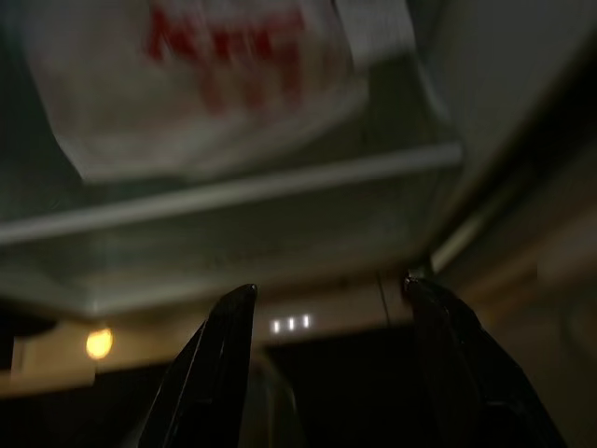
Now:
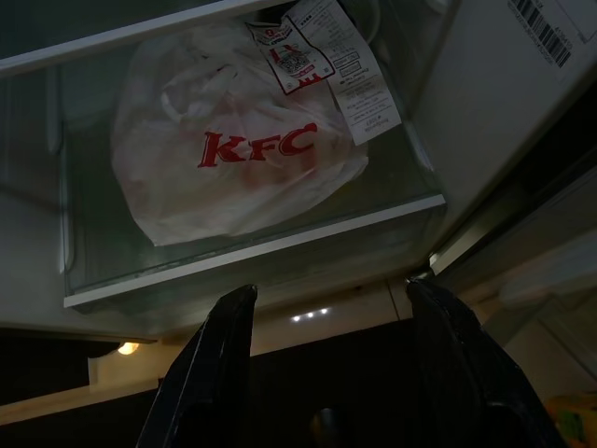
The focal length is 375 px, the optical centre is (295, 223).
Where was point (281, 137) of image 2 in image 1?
[253, 27]
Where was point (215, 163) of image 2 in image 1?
[161, 57]
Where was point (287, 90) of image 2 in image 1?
out of view
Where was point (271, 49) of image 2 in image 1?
out of view
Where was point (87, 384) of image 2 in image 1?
[9, 369]
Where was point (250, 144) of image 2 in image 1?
[210, 30]
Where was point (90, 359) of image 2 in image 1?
[16, 339]
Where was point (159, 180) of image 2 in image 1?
[85, 75]
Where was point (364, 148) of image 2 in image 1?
[364, 75]
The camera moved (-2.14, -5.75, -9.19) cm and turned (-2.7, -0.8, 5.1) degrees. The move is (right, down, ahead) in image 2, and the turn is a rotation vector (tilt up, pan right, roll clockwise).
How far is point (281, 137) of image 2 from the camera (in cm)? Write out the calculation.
Same point in image 1: (253, 27)
Lens distortion: small
Corrected for the turn = (253, 27) rotated by (2.7, 0.8, -5.1) degrees = (239, 9)
Parallax in y = 9 − 137 = -128 px
Pixels from centre = 9 − 223 = -214 px
Depth = (focal length × move down − pixels from centre × move ahead) ÷ parallax = (375 × (-5.75) − (-214) × (-9.19)) ÷ (-128) = (-2156.25 − 1966.66) ÷ (-128) = -4122.91 ÷ (-128) = 32.2 cm
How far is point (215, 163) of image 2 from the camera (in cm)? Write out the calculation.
Same point in image 1: (161, 57)
Lens distortion: small
Corrected for the turn = (161, 57) rotated by (2.7, 0.8, -5.1) degrees = (149, 49)
Parallax in y = 49 − 163 = -114 px
Pixels from centre = 49 − 223 = -174 px
Depth = (focal length × move down − pixels from centre × move ahead) ÷ parallax = (375 × (-5.75) − (-174) × (-9.19)) ÷ (-114) = (-2156.25 − 1599.06) ÷ (-114) = -3755.31 ÷ (-114) = 32.9 cm
